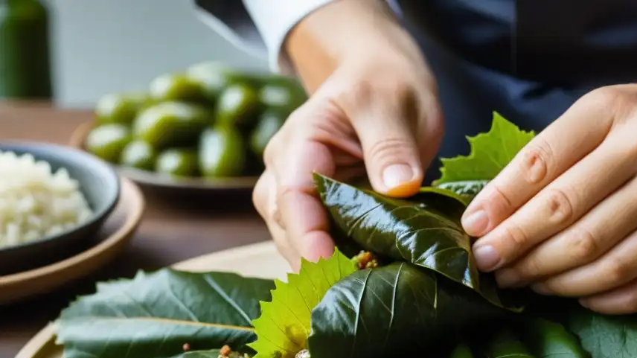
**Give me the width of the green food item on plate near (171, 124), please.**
roughly 3.6 cm

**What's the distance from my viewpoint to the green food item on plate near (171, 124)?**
The camera is 103.5 cm from the green food item on plate near (171, 124).

